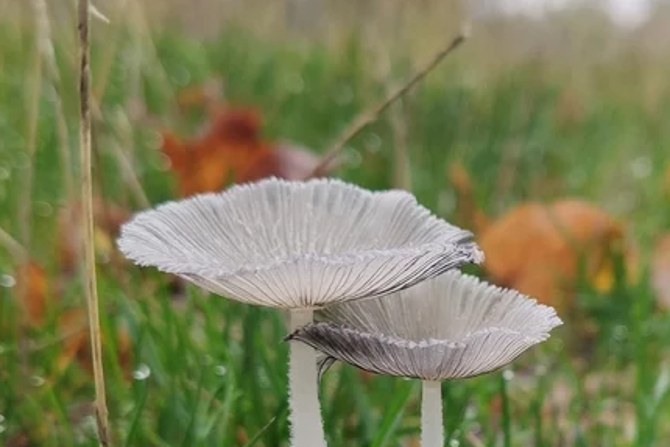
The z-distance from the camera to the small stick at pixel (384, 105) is 25 centimetres.
